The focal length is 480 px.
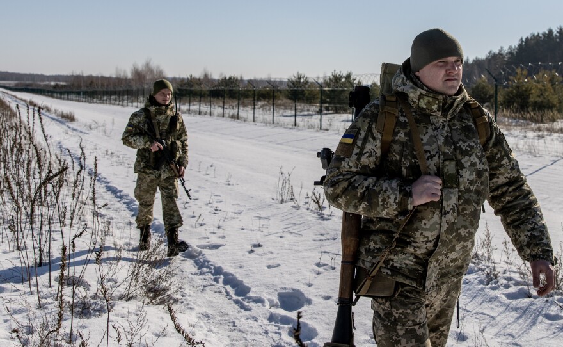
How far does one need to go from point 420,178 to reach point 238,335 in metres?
2.18

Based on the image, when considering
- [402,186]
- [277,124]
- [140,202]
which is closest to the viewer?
[402,186]

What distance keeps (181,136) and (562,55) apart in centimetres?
7215

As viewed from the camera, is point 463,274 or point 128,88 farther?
point 128,88

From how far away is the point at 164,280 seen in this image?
171 inches

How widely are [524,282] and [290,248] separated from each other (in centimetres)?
242

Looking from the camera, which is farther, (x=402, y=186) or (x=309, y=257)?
(x=309, y=257)

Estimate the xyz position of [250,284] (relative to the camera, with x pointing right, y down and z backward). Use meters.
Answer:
(-0.29, 1.04, -4.54)

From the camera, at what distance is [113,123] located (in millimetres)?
24578

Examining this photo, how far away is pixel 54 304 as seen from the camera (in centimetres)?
371

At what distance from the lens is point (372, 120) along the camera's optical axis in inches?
82.3

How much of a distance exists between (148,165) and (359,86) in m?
3.63

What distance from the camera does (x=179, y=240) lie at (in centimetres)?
568

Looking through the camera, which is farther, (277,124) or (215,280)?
(277,124)

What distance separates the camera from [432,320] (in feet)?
7.60

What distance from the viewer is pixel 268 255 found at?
17.5 ft

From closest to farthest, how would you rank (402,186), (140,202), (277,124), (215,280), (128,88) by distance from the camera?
(402,186) < (215,280) < (140,202) < (277,124) < (128,88)

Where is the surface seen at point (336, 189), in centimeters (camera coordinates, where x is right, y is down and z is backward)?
(24, 7, -206)

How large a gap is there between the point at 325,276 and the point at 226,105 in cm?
3833

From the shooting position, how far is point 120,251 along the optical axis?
16.0 feet

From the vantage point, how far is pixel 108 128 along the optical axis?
73.8 feet

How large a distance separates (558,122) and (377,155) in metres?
20.8

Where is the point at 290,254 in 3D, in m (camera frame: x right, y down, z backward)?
(0.10, 0.89, -5.35)
